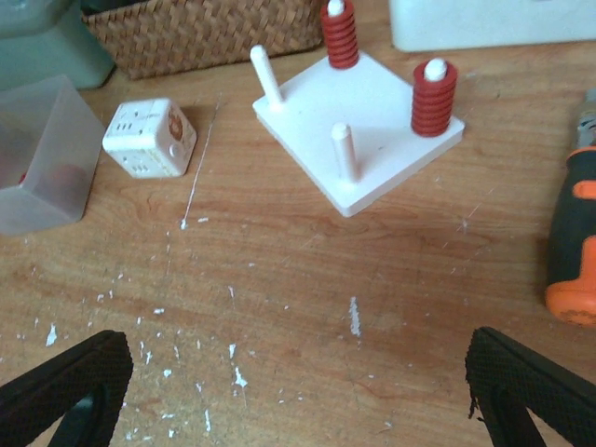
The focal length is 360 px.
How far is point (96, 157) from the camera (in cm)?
38.9
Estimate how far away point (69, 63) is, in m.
0.426
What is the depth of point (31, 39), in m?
0.394
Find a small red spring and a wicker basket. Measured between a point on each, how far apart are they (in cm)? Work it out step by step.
Small red spring: pixel (340, 27), depth ≈ 31.5 cm
Wicker basket: pixel (154, 37), depth ≈ 39.3 cm
Difference in the image plane ≈ 19.7 cm
Depth difference = 39.3 − 31.5 = 7.8 cm
Distance = √(difference in the image plane² + depth difference²) = √(19.7² + 7.8²) = 21.2 cm
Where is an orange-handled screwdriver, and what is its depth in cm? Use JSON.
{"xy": [572, 239], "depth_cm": 20.8}
